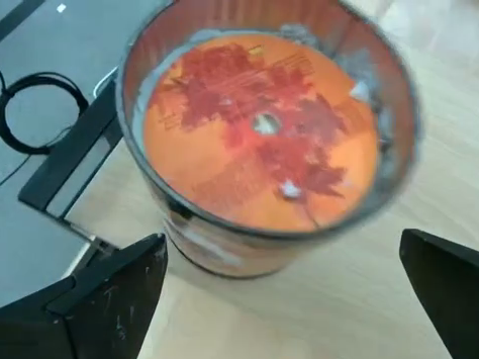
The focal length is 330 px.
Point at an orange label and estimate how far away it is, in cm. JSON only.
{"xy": [261, 131], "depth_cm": 9.1}
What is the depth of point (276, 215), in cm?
8.1
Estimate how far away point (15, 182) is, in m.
1.097
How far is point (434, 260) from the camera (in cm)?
8.9
